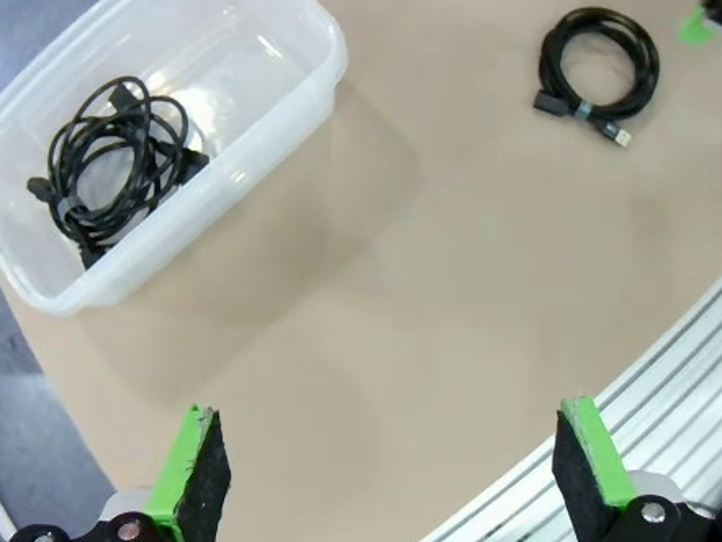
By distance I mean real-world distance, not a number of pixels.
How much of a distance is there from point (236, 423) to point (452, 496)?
0.648ft

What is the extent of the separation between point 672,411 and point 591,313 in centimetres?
23.2

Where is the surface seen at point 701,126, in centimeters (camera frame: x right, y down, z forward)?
(34.2, -14.6, 51.8)

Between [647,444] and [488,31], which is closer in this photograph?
[488,31]

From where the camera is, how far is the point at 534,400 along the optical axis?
1.599 feet

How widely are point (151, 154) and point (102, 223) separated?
0.254ft

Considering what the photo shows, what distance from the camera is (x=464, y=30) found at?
554mm

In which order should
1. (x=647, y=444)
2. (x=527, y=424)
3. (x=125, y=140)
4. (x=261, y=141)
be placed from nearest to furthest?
(x=261, y=141), (x=527, y=424), (x=125, y=140), (x=647, y=444)

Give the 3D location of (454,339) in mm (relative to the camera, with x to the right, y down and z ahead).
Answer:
(80, 59, 502)

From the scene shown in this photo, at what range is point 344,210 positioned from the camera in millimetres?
529

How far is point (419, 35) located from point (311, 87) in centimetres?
18.2

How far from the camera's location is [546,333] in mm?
496

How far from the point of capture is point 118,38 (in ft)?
1.635

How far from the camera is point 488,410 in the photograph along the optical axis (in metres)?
0.489

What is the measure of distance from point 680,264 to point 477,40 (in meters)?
0.293

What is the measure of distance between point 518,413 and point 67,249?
43.9 centimetres

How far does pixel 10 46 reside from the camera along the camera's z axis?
5.470 feet

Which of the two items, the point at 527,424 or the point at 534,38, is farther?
the point at 534,38

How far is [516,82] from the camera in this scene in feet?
1.770

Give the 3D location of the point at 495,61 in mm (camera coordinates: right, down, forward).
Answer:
(130, -205, 545)

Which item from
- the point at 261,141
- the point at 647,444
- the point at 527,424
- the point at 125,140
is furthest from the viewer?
the point at 647,444

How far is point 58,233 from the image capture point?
523mm

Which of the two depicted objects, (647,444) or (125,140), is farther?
(647,444)
